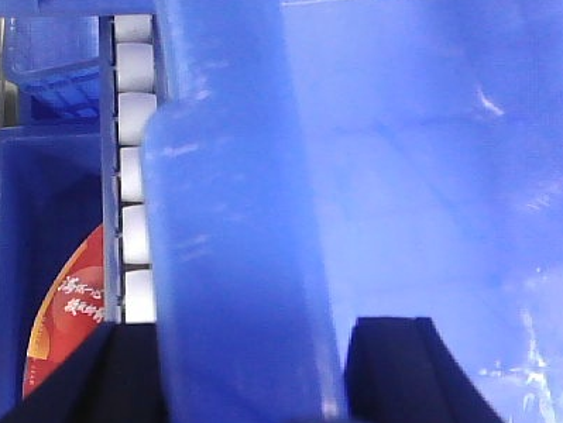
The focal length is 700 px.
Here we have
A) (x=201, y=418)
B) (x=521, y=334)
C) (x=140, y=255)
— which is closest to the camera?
(x=201, y=418)

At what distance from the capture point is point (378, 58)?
0.950ft

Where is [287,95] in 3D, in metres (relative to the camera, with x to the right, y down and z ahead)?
(0.001, -0.018, 0.105)

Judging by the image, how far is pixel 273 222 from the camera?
9.8cm

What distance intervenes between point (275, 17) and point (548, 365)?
0.21 m

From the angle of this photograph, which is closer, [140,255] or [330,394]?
[330,394]

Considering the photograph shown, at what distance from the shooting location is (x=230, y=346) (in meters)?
0.09

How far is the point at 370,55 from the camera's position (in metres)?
0.29

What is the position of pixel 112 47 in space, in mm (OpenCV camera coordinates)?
(-106, -103, 430)

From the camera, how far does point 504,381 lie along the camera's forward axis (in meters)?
0.27

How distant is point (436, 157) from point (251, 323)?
8.06 inches

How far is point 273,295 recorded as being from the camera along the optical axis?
0.09 metres

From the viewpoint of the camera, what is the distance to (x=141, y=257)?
375 millimetres

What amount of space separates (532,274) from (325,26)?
0.13 m

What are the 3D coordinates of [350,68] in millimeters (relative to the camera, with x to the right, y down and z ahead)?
(29, -60, 288)

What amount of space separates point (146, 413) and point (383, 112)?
21.5 centimetres

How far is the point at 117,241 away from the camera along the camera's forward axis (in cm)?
38.1

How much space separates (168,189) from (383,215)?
0.19m

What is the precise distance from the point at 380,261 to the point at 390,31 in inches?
3.82

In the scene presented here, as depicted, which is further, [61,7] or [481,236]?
[61,7]

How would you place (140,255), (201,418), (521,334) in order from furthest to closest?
(140,255) → (521,334) → (201,418)

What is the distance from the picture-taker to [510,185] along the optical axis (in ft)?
0.93

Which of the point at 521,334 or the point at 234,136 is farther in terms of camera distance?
the point at 521,334
